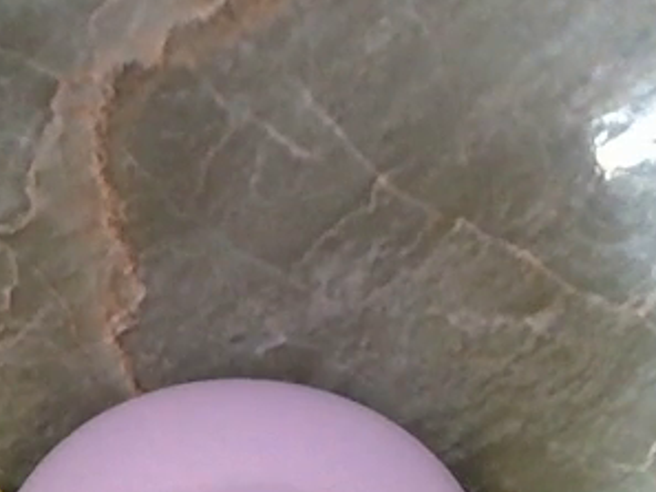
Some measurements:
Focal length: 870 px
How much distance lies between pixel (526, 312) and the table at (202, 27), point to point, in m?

The table at (202, 27) lies at a distance from pixel (526, 312) of about 0.040 metres.

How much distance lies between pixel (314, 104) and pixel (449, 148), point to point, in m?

Pixel (449, 148) lies at a distance from pixel (314, 104) of about 0.013 metres.

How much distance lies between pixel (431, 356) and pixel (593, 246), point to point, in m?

Pixel (593, 246) lies at a distance from pixel (431, 356) of about 0.018 metres.

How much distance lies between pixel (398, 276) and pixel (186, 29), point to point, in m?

Pixel (186, 29) lies at a distance from pixel (398, 276) of about 0.030 metres.

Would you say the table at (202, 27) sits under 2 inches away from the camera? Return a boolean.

false

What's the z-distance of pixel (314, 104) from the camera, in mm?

Pixel (314, 104) appears at a camera distance of 75 millimetres.

